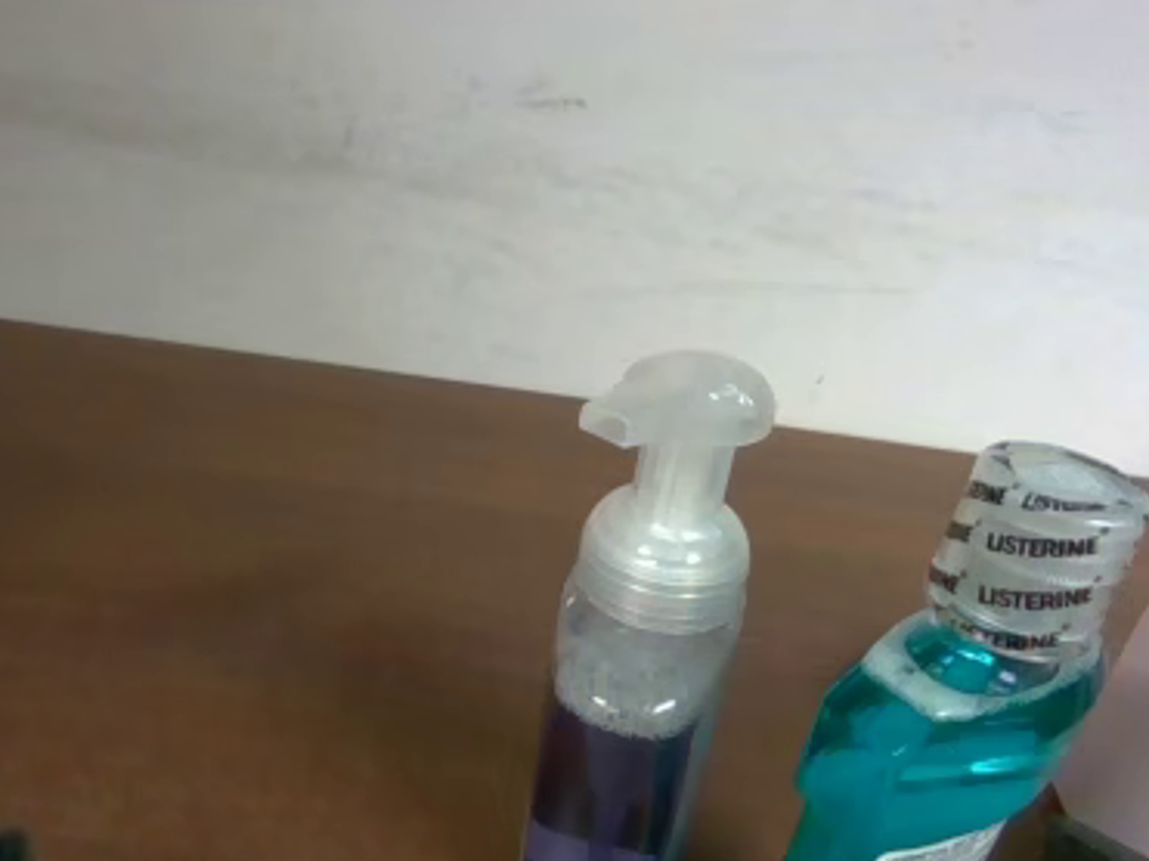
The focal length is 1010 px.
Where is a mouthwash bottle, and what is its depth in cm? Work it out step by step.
Location: (949, 720)
Edges: (818, 718), (1003, 817)
Apparent size = sqrt((1003 - 818)^2 + (817 - 718)^2) = 210 px
Physical size ≈ 4.2 cm
Distance from the camera = focal length * physical size / apparent size = 1010 * 4.2 / 210 = 20.2 cm
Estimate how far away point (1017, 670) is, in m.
0.20
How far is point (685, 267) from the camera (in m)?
0.59
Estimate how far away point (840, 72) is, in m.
0.53
